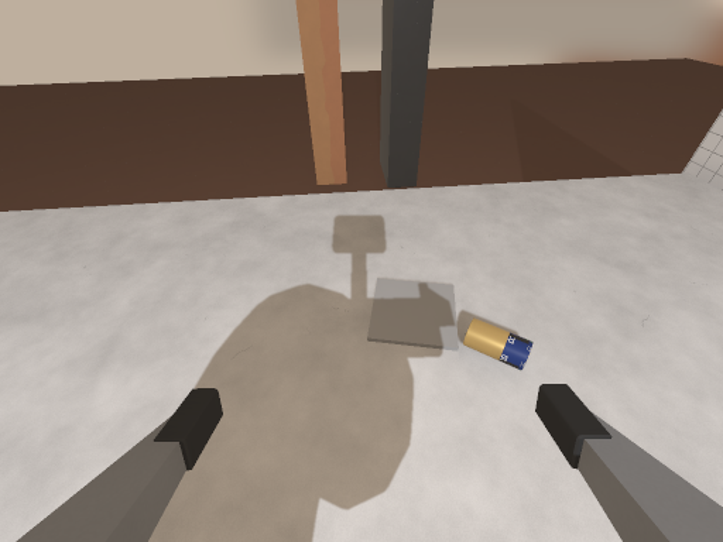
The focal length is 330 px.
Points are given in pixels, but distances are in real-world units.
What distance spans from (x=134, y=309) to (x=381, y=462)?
0.287 m

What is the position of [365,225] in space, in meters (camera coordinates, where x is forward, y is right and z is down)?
(0.453, 0.005, -0.062)

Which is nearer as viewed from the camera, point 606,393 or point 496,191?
point 606,393

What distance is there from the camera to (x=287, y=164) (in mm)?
2075

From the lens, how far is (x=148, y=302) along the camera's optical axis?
1.152 ft

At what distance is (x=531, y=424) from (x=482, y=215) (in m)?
0.293

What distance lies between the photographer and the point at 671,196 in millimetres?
493

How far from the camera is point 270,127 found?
8.540ft

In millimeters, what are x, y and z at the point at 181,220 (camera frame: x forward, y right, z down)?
(471, -253, -71)

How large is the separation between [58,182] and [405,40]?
2.073 meters

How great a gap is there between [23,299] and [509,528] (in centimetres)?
49.3

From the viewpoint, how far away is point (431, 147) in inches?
87.93

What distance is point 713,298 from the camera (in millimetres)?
339

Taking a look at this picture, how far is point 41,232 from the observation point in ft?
1.499

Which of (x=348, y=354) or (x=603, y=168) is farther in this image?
(x=603, y=168)

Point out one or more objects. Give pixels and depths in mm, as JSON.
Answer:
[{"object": "tile", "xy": [414, 315], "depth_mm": 324}, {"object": "battery", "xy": [497, 343], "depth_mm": 275}]

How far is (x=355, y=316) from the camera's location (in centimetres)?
33.1

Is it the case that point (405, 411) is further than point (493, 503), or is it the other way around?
point (405, 411)
